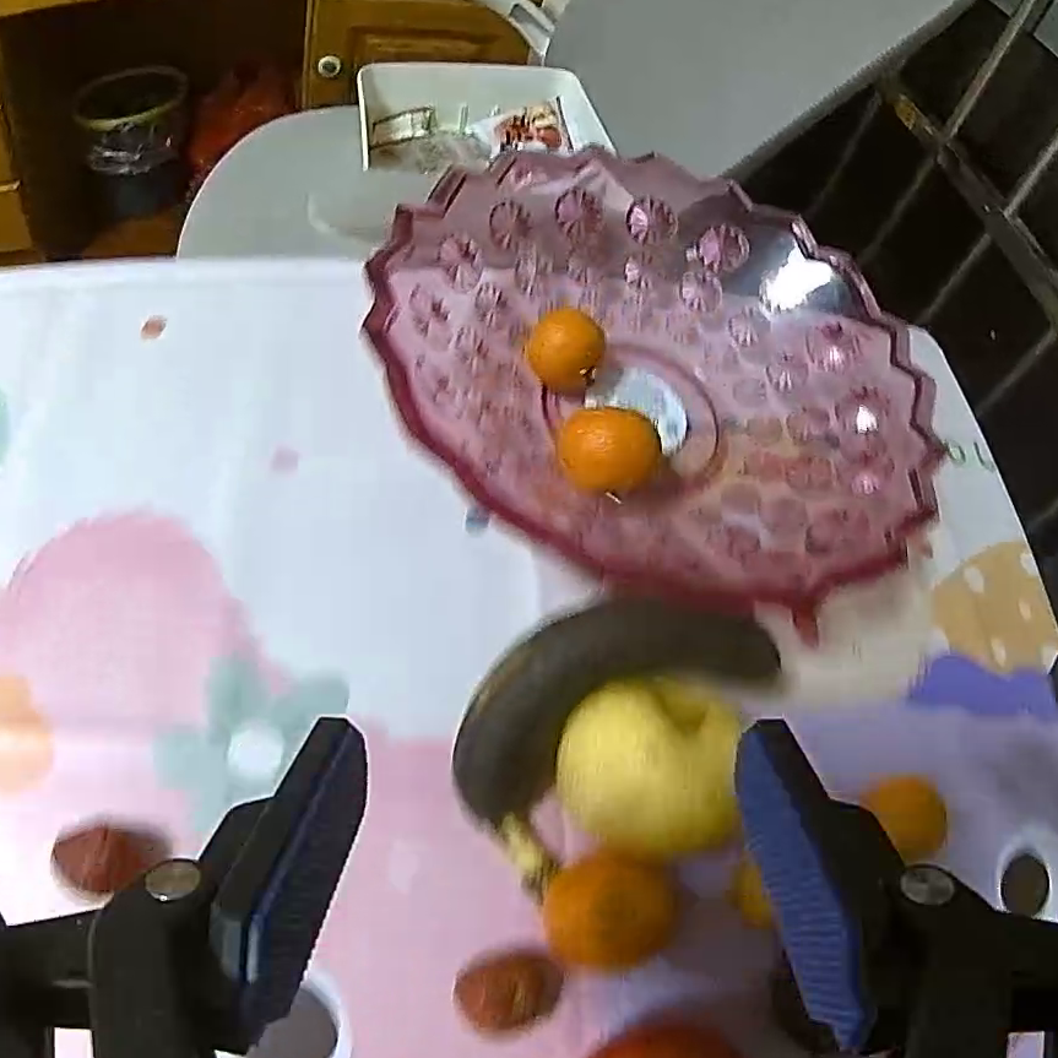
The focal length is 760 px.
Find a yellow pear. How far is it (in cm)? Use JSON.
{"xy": [651, 763], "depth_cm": 23.3}
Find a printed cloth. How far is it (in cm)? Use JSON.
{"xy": [81, 475], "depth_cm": 29.6}
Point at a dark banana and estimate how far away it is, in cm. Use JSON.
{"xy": [620, 652], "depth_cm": 25.7}
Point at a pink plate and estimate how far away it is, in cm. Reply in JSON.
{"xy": [841, 462], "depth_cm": 35.2}
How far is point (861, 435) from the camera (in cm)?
35.6
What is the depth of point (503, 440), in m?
0.324
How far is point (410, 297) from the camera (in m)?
0.312
